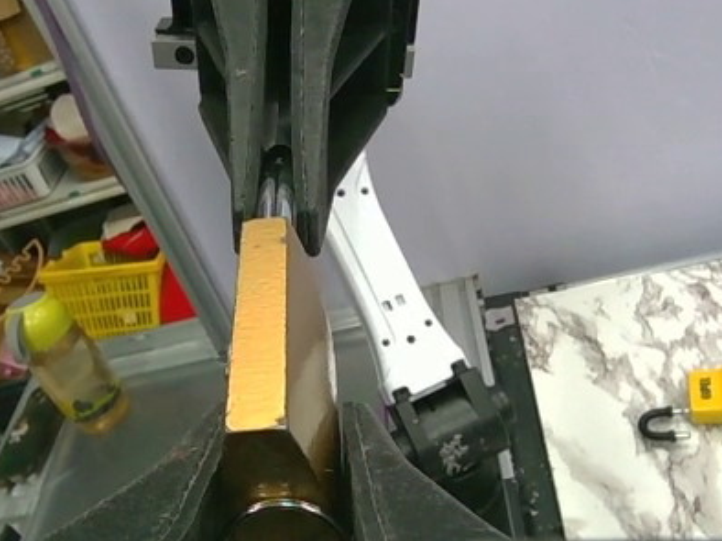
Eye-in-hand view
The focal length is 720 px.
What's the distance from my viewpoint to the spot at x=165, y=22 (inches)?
I'd say 8.7 inches.
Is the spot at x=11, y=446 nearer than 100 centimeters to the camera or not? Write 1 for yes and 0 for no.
1
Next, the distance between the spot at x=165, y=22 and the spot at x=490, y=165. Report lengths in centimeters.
I'd say 56.3 centimeters.
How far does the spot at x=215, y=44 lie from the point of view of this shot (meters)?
The camera is 0.192 meters from the spot at x=215, y=44.
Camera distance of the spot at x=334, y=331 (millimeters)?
It's about 830 millimeters away.
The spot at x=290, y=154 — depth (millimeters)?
161 millimeters from the camera.
